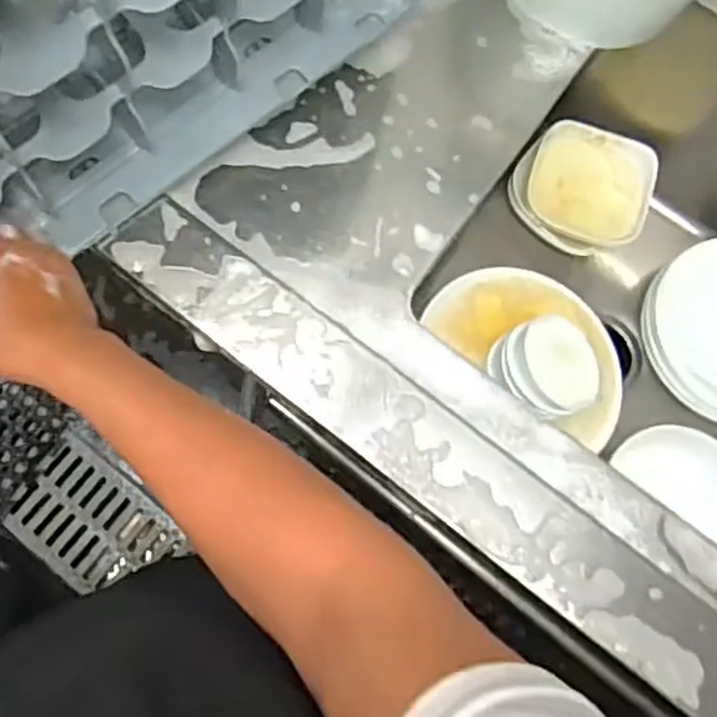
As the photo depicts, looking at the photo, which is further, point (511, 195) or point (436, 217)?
point (511, 195)

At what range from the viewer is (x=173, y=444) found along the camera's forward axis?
0.443m

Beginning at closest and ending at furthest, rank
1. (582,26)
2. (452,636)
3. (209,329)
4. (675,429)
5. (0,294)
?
1. (452,636)
2. (0,294)
3. (209,329)
4. (582,26)
5. (675,429)

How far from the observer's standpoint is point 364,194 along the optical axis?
0.683 m

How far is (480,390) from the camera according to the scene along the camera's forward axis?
0.650 m

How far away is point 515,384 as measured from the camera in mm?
873

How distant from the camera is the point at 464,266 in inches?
41.84

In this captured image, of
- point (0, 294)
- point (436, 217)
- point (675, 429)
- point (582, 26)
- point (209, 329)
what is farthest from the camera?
point (675, 429)

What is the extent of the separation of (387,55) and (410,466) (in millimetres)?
405

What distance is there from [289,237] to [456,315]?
36.1cm

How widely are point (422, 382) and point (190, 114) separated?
0.303 meters

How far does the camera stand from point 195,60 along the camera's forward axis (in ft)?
1.764

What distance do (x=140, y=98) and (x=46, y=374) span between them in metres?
0.260

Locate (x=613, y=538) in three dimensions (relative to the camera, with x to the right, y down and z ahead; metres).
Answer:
(0.195, 0.136, 0.628)

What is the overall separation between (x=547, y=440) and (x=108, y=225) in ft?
1.339

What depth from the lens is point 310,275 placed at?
658mm

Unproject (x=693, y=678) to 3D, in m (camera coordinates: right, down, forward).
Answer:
(0.244, 0.231, 0.615)

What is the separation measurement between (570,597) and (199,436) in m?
0.329

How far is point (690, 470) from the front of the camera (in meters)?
0.966

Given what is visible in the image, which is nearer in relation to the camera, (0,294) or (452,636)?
(452,636)

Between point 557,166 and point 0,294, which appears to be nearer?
point 0,294

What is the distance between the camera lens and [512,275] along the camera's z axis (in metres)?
0.984

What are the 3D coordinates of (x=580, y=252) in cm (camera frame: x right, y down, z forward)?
(30.0, -14.7, 105.1)
